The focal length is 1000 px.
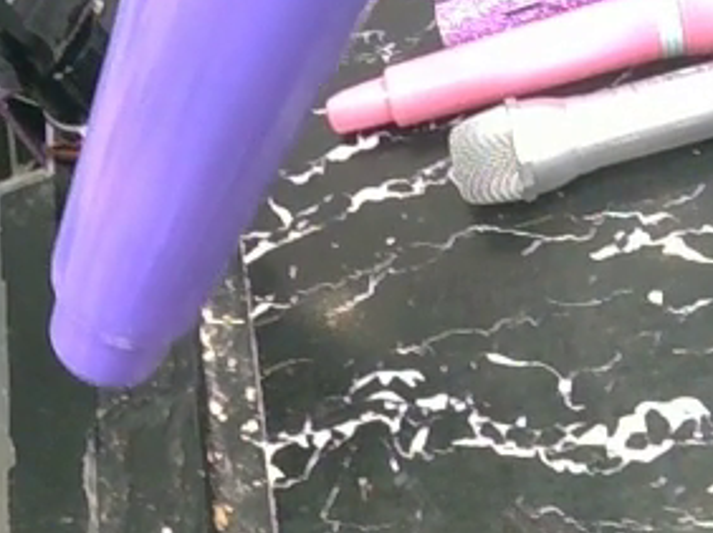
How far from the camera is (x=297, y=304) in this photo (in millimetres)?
530

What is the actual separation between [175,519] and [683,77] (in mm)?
321

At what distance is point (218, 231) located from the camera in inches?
6.31

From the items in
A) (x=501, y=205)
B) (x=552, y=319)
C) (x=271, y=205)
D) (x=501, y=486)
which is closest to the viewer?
(x=501, y=486)

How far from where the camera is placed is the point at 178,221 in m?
0.156

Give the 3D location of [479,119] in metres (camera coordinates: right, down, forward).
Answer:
(0.056, -0.068, 0.494)

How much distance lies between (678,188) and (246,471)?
24.9 centimetres

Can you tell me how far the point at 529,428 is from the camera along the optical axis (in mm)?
465

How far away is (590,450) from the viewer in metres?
0.453

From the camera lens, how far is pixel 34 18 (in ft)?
1.684

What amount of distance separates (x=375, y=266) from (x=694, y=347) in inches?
6.22

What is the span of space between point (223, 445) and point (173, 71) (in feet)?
1.297

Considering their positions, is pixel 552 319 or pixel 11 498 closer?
pixel 552 319

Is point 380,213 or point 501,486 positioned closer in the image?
point 501,486

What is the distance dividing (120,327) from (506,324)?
335mm

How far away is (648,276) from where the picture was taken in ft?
1.585

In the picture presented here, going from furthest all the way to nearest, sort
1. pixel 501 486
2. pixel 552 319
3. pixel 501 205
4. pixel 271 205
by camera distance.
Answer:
pixel 271 205 → pixel 501 205 → pixel 552 319 → pixel 501 486

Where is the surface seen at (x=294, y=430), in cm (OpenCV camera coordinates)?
(-3.1, 8.3, 49.8)

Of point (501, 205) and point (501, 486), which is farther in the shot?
point (501, 205)

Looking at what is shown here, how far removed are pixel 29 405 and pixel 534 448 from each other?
0.929ft

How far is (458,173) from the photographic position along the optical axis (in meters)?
0.498

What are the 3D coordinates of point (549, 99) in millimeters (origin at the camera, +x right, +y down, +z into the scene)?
(89, -76, 495)

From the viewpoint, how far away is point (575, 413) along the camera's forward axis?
46.3 cm
